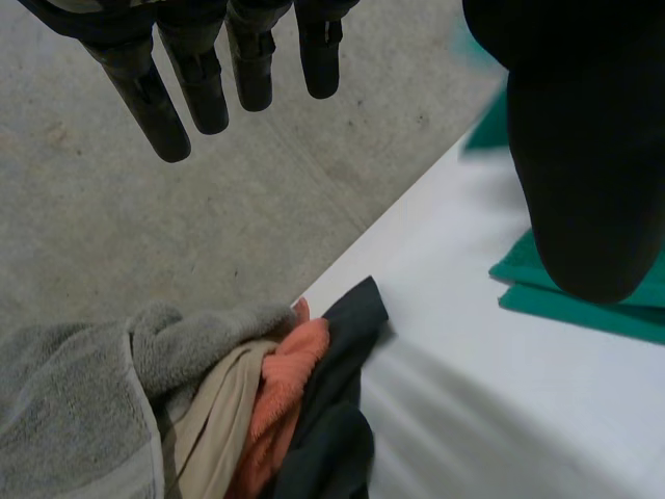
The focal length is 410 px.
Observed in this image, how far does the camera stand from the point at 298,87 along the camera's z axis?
655 millimetres

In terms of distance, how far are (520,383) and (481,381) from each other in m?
0.03

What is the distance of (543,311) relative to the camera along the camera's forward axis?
0.27m

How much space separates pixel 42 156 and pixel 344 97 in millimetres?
454

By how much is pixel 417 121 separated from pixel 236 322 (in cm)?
52.6

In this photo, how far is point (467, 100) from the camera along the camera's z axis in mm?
755

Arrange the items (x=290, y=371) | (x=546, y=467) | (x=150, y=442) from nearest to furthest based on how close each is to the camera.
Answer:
(x=546, y=467)
(x=150, y=442)
(x=290, y=371)

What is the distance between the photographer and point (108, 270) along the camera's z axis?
1.931 feet

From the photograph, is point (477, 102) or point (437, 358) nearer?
point (437, 358)

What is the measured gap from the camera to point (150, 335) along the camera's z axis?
0.31 metres

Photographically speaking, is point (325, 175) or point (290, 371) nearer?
point (290, 371)

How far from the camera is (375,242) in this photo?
621 mm

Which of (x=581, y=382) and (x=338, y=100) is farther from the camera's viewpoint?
(x=338, y=100)

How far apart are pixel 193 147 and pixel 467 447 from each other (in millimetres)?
547

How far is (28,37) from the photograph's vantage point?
0.54 metres

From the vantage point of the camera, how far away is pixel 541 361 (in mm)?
244

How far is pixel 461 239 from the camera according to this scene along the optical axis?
1.409 feet

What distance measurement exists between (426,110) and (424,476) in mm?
637

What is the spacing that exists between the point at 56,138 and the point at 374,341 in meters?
0.51

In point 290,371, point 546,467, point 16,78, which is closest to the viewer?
point 546,467

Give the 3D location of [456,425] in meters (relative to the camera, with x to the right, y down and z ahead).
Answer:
(0.076, 0.106, 0.250)

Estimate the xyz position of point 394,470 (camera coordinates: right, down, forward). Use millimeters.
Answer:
(38, 137, 255)

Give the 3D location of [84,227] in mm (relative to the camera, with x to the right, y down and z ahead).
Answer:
(-353, -37, 575)
